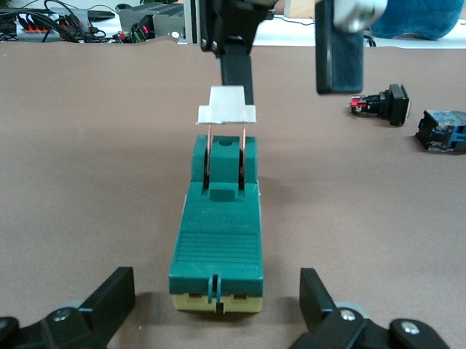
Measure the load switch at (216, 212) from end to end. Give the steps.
Real span: about 10.8 cm
Endpoints: (216, 135), (216, 313)
Span in the image = 313 - 135 = 178 px
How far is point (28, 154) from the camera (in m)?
0.26
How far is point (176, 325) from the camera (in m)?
0.14
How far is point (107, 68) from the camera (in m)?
0.47
